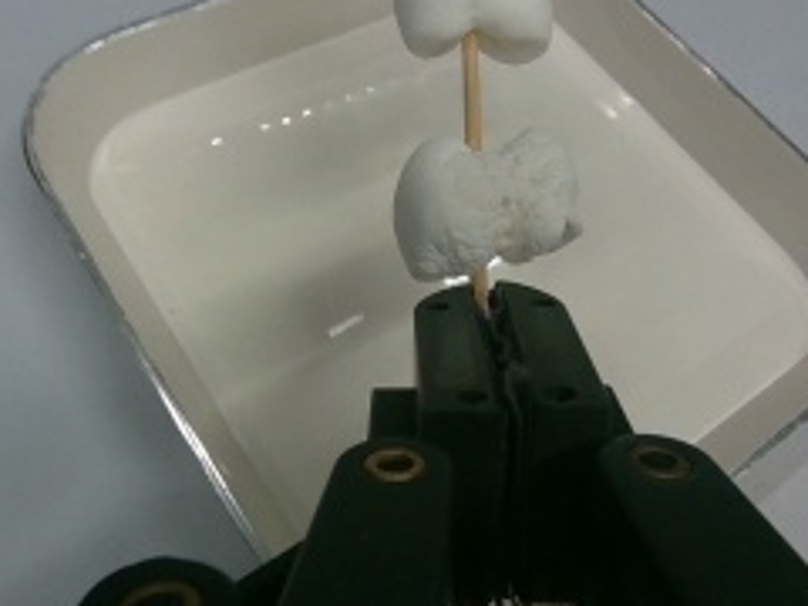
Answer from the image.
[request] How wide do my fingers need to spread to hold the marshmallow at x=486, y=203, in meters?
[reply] About 0.013 meters
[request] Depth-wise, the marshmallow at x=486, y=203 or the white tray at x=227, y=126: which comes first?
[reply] The marshmallow
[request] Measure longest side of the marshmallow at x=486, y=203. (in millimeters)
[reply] About 23 millimeters
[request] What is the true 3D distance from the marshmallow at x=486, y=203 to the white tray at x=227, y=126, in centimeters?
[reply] About 10.6 centimeters
